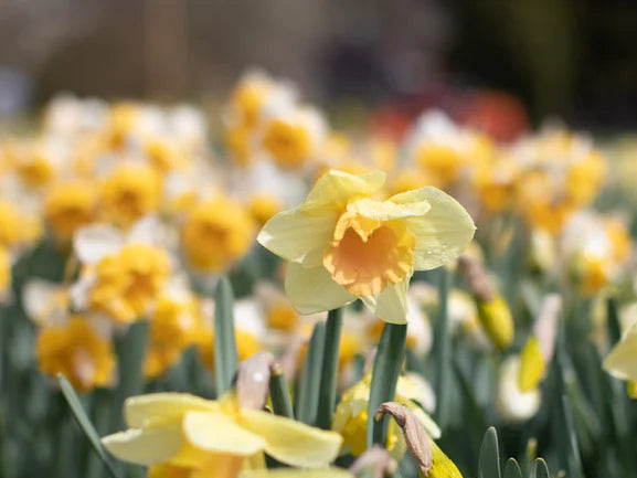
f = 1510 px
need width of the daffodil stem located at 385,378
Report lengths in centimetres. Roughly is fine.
1 cm
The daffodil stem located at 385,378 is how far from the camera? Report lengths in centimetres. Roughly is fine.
60 cm
